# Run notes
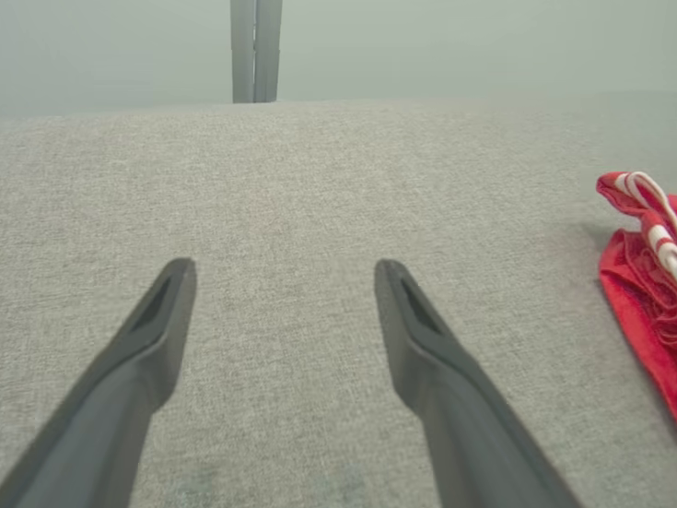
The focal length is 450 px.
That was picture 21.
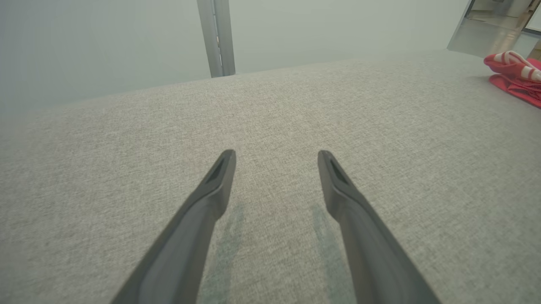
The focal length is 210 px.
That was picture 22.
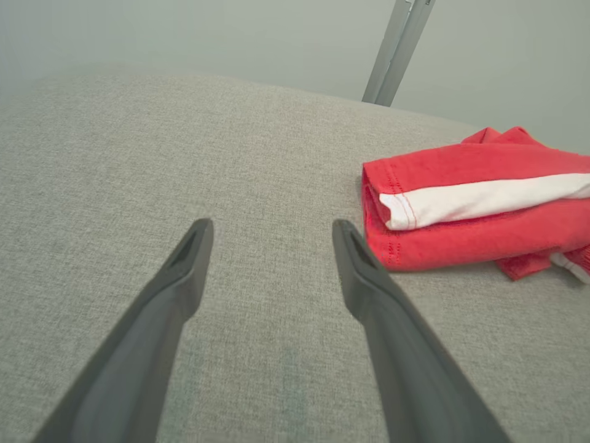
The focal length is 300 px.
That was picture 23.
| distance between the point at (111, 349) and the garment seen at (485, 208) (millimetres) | 222 |
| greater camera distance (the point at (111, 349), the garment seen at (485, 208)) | garment seen at (485, 208) |
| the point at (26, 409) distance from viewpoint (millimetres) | 116 |
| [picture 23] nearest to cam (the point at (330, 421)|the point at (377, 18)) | point at (330, 421) |
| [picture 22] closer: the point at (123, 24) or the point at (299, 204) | point at (299, 204) |
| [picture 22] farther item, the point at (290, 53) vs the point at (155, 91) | point at (290, 53) |
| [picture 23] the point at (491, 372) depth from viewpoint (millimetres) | 171 |
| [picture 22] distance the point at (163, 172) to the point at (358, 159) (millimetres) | 144 |
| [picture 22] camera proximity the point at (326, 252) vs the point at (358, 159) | point at (326, 252) |
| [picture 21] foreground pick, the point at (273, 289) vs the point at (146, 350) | point at (146, 350) |
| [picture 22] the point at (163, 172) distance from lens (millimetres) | 146 |
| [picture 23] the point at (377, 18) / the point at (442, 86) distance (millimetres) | 219 |
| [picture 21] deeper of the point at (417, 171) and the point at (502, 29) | point at (502, 29) |
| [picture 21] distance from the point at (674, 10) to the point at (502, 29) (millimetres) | 352 |
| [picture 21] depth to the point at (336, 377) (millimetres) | 179 |
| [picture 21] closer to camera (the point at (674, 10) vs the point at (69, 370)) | point at (69, 370) |
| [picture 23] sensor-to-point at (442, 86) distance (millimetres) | 705 |
